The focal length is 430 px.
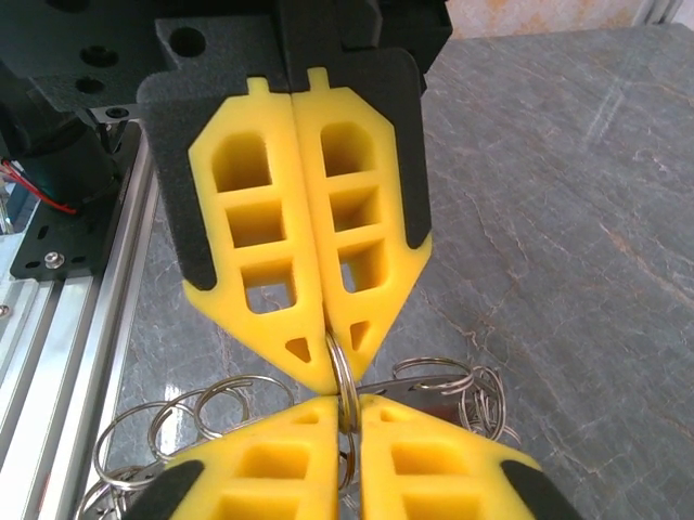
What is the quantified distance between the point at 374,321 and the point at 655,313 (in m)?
0.309

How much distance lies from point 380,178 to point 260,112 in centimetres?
2.7

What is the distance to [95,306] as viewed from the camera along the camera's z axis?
1.052 feet

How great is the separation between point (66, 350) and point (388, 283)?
0.298m

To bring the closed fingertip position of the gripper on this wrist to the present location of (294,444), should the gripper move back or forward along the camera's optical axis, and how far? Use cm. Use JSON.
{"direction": "back", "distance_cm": 2.2}

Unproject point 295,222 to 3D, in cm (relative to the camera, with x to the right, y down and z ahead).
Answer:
(-1.1, -0.7, 8.3)

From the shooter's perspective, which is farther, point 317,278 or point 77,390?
point 77,390

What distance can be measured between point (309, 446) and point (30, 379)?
0.304 metres

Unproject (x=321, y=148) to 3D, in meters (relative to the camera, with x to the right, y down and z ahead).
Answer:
(-0.006, -0.022, 0.088)

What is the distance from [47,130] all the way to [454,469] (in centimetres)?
35.4

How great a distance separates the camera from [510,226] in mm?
365

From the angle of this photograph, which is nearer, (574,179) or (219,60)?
(219,60)

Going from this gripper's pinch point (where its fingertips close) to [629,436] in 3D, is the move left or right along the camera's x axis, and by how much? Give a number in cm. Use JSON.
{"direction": "right", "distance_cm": 17.0}

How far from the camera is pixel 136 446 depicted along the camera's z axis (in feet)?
0.838

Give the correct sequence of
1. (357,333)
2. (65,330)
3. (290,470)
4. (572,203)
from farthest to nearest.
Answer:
(572,203) → (65,330) → (357,333) → (290,470)

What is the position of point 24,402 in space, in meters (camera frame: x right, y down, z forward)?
(-0.214, 0.095, 0.274)

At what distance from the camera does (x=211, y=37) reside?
7.9cm

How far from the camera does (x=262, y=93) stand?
0.080m

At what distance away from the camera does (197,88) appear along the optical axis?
0.077m

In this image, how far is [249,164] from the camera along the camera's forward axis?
87mm

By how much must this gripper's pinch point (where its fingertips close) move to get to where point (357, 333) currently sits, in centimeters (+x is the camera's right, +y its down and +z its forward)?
(0.1, -1.8, 0.2)

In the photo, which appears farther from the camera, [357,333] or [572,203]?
[572,203]

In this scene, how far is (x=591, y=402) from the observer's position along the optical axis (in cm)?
27.0

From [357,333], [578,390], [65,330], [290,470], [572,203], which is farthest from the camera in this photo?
[572,203]

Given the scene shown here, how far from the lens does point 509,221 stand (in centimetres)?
36.9

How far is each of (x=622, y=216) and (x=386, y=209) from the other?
36.6cm

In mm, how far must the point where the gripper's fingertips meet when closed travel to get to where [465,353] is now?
215
